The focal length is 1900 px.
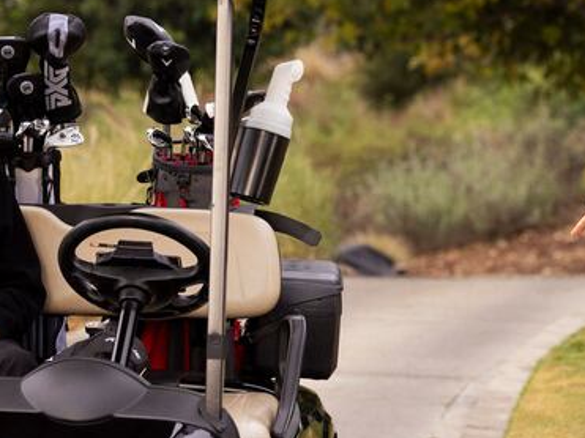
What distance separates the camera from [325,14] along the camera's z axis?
16.8 meters

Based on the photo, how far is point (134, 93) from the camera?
18982 mm

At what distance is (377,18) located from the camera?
53.9ft

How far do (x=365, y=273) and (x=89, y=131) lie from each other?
9.82 feet

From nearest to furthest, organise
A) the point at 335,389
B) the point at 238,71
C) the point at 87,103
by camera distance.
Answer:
the point at 238,71, the point at 335,389, the point at 87,103

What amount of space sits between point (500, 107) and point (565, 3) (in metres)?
9.58

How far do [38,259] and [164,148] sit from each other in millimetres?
921

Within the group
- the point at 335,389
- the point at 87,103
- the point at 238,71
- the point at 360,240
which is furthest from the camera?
the point at 360,240

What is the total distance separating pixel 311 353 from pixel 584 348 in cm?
500

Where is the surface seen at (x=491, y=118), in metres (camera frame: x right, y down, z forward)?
(2.65, -1.34, 25.25)

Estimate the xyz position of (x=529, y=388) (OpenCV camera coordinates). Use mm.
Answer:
(1096, 786, 8768)

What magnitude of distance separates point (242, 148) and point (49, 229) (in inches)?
22.6

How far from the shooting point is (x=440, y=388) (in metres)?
8.94

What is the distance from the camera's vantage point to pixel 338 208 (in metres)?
20.1

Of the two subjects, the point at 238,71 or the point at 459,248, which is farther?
the point at 459,248

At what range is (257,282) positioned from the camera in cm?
482

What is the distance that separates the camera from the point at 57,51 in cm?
572

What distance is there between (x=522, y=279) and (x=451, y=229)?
472cm

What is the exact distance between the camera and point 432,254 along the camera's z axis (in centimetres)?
1851

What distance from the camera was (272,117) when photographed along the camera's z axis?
5155 mm

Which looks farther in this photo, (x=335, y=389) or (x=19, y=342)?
(x=335, y=389)

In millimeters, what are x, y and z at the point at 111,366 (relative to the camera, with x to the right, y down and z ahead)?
(-374, 304, 3933)

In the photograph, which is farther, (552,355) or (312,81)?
(312,81)
